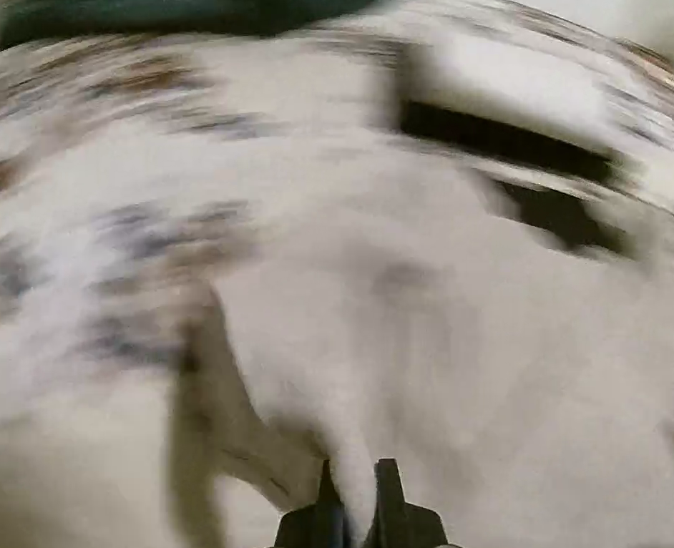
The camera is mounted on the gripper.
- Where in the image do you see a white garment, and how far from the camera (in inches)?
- [423, 315], 12.4 inches
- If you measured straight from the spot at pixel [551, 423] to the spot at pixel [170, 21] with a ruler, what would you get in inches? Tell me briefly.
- 31.9 inches or so.
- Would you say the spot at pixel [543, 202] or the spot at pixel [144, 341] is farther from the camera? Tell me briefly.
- The spot at pixel [543, 202].
